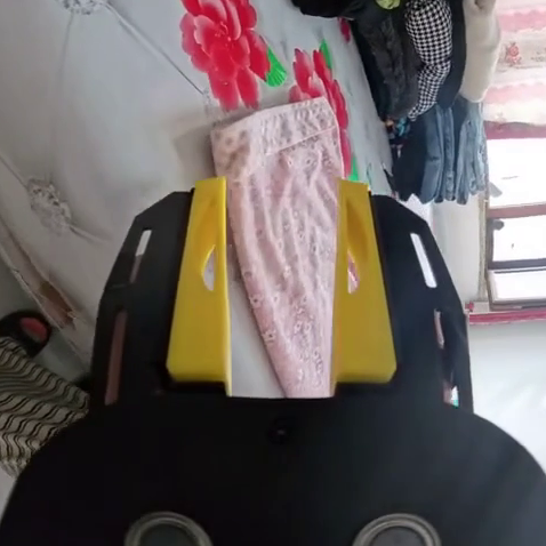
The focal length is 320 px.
camera depth of the point at (514, 382) - 74.8 inches
camera range gap the point at (271, 87) over the point at (123, 225) - 4.0 inches
depth order the point at (30, 48) vs the point at (143, 97) - farther - The point at (143, 97)
camera-to-point at (129, 114) distance - 5.6 inches
depth reading for the point at (415, 143) - 29.2 inches
